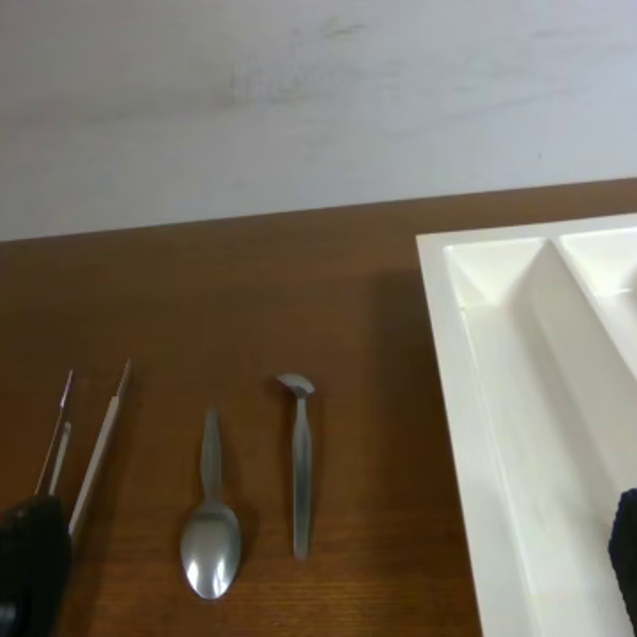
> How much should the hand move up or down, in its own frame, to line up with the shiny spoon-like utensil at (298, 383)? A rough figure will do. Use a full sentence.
In the gripper's frame, the vertical correction needed to align with the shiny spoon-like utensil at (298, 383) is 5 inches down.
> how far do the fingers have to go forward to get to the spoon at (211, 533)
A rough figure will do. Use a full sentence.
Along the tool axis, the spoon at (211, 533) sits beyond the tool tip by 5 inches.
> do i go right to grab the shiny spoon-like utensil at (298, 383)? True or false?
False
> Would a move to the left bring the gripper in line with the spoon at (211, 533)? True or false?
True
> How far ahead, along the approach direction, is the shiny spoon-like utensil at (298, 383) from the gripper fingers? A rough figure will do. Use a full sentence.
Only counting the approach direction, the shiny spoon-like utensil at (298, 383) is forward of the fingertip plane by 10 inches.
